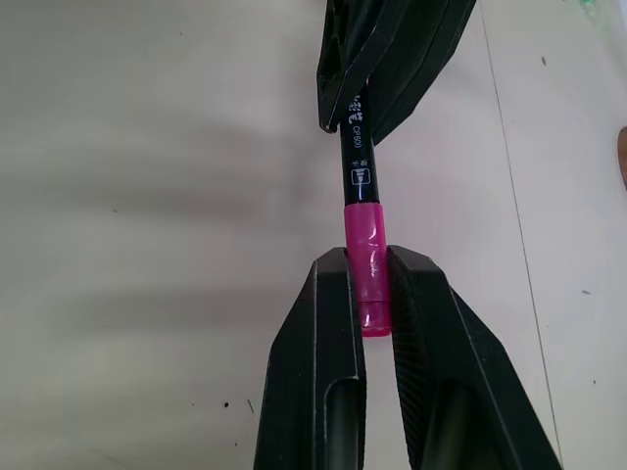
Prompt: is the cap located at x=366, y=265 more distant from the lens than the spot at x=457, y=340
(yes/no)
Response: yes

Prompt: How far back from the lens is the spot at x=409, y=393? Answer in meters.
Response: 0.071 m or so.

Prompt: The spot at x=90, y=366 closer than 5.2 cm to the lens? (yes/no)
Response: no

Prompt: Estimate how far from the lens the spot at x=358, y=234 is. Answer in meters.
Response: Around 0.100 m.

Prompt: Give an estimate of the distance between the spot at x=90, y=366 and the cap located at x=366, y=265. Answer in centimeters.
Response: It's about 9.3 cm.

